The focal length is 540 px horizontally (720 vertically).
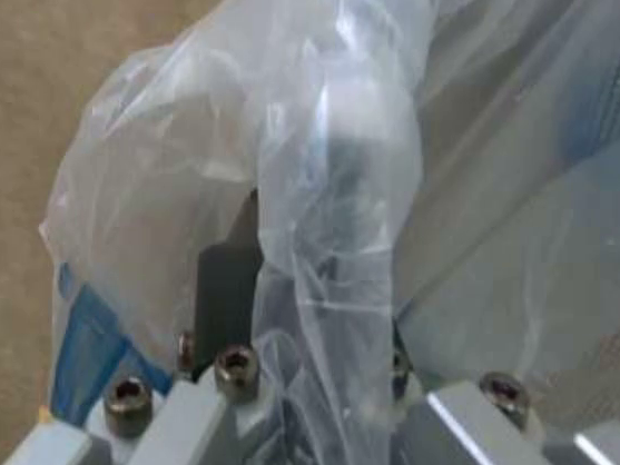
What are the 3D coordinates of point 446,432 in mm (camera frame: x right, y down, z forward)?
(21, 24, 91)

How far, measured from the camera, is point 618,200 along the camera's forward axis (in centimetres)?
21.6

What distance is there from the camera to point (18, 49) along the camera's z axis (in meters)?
0.45

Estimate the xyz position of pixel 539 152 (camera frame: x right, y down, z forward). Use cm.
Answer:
(8.2, -2.2, 21.3)

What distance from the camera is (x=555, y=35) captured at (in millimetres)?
190

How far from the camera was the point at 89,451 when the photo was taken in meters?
0.08

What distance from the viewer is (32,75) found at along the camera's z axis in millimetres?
448

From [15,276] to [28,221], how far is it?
0.04 metres

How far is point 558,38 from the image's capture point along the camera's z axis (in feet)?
0.63

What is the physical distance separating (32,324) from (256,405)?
34.9cm

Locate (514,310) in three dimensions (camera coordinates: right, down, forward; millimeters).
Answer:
(78, 23, 225)

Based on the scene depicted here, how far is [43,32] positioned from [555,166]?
1.410 feet

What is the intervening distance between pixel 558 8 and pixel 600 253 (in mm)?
74

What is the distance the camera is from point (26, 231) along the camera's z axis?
40.5cm

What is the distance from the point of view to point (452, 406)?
3.67 inches

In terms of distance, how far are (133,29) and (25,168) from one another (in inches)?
6.04

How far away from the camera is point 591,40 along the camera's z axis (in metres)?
0.19

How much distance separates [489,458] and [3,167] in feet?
1.42
